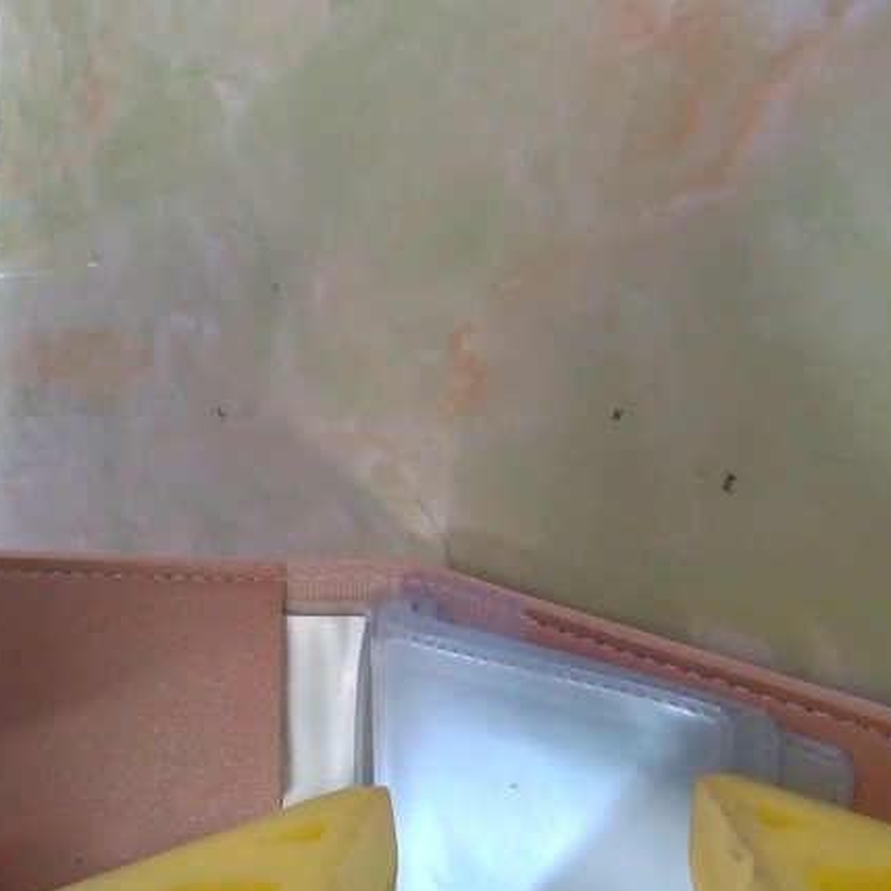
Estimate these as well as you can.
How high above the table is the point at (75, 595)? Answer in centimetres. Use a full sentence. Measured up from the table, the point at (75, 595) is at 4.1 centimeters.
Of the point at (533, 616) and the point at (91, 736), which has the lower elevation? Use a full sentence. The one that's lower is the point at (533, 616).
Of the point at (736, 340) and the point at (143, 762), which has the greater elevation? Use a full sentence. The one that's higher is the point at (143, 762).
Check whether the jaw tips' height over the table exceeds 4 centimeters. no
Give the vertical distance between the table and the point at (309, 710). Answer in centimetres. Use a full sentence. Relative to the table, the height of the point at (309, 710) is 1.7 centimeters.
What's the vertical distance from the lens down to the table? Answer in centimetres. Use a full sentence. The camera is 8.8 centimeters above the table.
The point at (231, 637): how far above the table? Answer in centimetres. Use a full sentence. Relative to the table, the height of the point at (231, 637) is 2.5 centimeters.
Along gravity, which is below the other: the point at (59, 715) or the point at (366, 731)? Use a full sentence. The one that's lower is the point at (366, 731).
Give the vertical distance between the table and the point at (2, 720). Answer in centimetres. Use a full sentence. Measured up from the table, the point at (2, 720) is at 4.9 centimeters.
